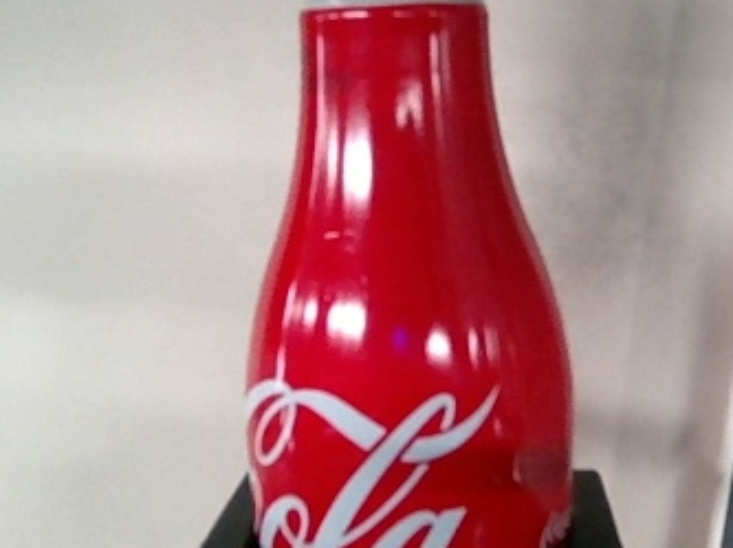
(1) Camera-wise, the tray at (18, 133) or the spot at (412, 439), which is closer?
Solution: The spot at (412, 439)
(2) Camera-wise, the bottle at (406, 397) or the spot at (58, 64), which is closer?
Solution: The bottle at (406, 397)
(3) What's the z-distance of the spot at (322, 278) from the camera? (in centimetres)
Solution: Around 10.6 centimetres
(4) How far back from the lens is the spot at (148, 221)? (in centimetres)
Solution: Around 22.1 centimetres
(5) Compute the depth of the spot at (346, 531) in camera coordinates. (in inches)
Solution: Around 4.3 inches
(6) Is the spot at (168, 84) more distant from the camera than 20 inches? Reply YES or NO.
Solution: NO
